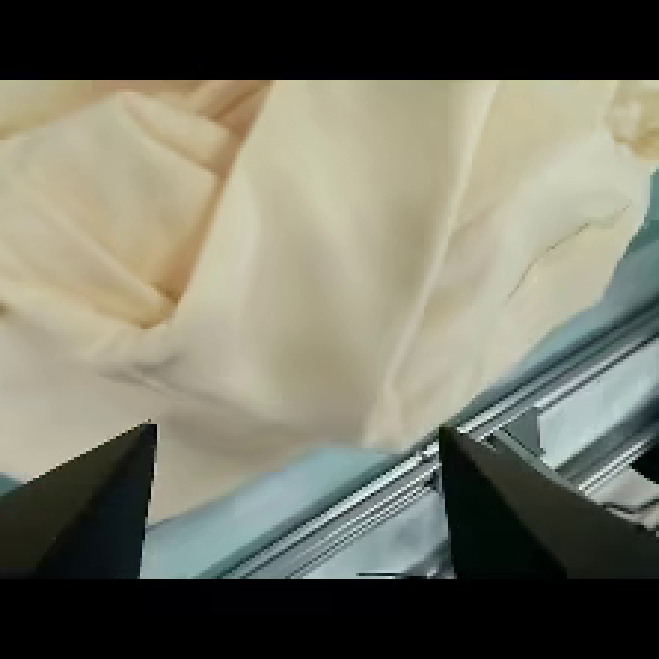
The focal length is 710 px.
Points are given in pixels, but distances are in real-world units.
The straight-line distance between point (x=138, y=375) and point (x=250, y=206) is 7.5 cm.
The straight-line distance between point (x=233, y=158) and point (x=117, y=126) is 4.2 cm.
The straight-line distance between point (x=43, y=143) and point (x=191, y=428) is 12.8 cm.
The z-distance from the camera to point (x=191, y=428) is 29.1 cm.
